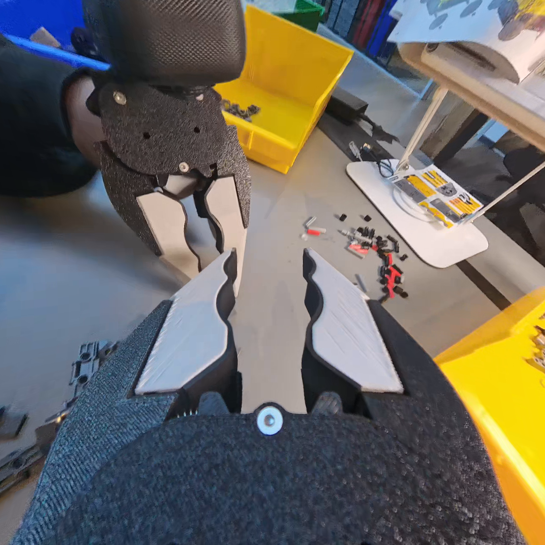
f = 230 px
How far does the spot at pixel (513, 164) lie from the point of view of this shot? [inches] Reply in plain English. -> The depth of the spot at pixel (513, 164) is 55.1 in.
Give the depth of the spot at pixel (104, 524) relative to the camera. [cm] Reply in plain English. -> Looking through the camera, the spot at pixel (104, 524) is about 3.8 cm away.
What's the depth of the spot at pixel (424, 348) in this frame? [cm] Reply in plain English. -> The spot at pixel (424, 348) lies at roughly 24.1 cm from the camera.
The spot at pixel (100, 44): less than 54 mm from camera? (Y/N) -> N
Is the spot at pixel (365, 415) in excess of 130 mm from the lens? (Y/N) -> N
